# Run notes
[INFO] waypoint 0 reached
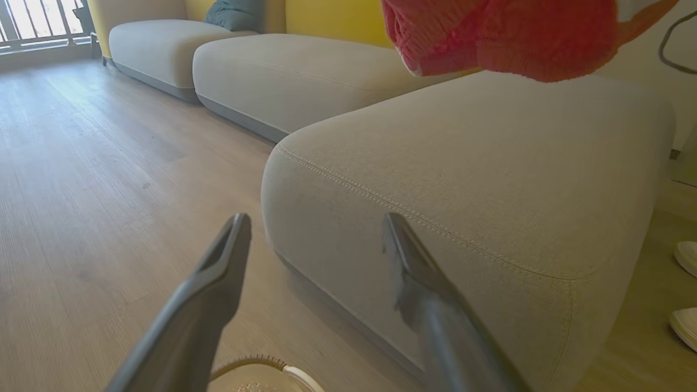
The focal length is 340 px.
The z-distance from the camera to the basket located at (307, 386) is 16.7 inches.
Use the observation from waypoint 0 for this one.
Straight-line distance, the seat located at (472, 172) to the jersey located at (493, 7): 12.6 inches.
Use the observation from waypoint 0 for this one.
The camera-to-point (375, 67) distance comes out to 40.8 inches.
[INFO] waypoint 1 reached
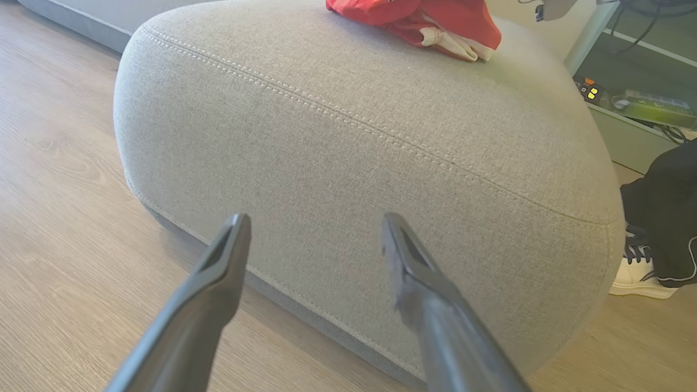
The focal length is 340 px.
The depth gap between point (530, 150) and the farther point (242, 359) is 5.9 inches.
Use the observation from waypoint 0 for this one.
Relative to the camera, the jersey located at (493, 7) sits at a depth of 7.2 inches.
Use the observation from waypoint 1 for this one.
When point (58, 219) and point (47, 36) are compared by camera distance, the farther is point (47, 36).
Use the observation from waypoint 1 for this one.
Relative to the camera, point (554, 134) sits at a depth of 12.3 inches.
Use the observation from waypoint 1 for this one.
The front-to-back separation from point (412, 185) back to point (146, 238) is 9.8 inches.
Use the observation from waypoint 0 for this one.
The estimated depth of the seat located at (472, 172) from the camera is 18.9 inches.
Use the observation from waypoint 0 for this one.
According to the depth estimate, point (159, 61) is 63.9 inches from the camera.
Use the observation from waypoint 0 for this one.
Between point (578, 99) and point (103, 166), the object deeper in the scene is point (103, 166).
